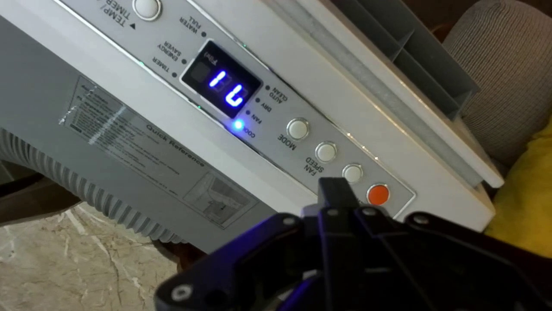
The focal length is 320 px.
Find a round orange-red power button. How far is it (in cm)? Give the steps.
Location: (378, 192)
Opposite edges: (367, 194), (389, 194)
Span in the image = 389 − 367 = 22 px
Physical span ≈ 1.7 cm
Distance = focal length × physical span ÷ span in the image = 320 × 1.7 ÷ 22 = 24.7 cm
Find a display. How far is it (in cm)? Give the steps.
Location: (215, 76)
Opposite edges: (194, 59), (247, 101)
Span in the image = √((247 − 194)² + (101 − 59)²) = 68 px
Physical span ≈ 4.0 cm
Distance = focal length × physical span ÷ span in the image = 320 × 4.0 ÷ 68 = 18.8 cm
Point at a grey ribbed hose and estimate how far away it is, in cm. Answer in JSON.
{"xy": [18, 152], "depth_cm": 45.6}
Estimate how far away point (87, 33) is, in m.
0.180
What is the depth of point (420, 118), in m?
0.226
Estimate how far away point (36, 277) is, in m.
0.633
